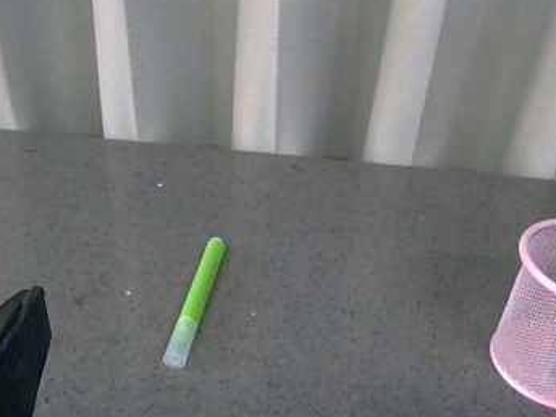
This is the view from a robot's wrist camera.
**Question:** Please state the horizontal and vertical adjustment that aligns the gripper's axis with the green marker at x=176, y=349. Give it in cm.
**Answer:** Left: 5.4 cm / down: 25.2 cm

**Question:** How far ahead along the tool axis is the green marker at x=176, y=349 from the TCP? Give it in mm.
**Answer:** About 248 mm

